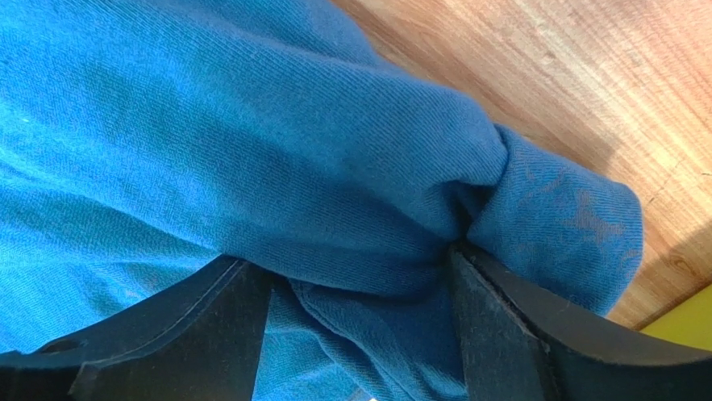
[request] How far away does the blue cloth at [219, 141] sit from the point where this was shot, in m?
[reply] about 0.118 meters
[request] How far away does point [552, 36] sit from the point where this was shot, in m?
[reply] about 0.115 meters
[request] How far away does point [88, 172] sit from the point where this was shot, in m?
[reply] about 0.127 meters
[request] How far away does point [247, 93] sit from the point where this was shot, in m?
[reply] about 0.111 meters
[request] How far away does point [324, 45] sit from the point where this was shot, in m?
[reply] about 0.111 meters
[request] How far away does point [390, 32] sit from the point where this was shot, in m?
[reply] about 0.115 meters
